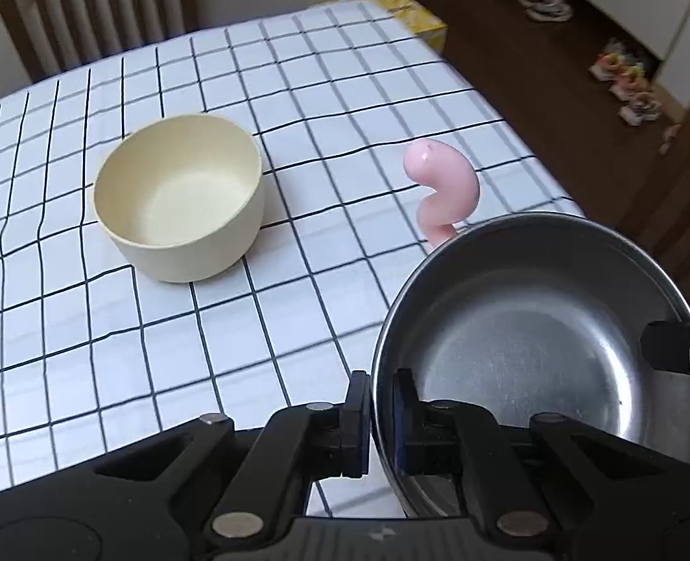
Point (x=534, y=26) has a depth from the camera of 181.9 cm.
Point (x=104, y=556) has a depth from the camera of 5.0 cm.
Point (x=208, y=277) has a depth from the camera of 29.5 cm.
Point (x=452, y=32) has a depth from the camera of 174.9 cm.
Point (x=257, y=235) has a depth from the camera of 32.4 cm.
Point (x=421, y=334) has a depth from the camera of 17.0 cm.
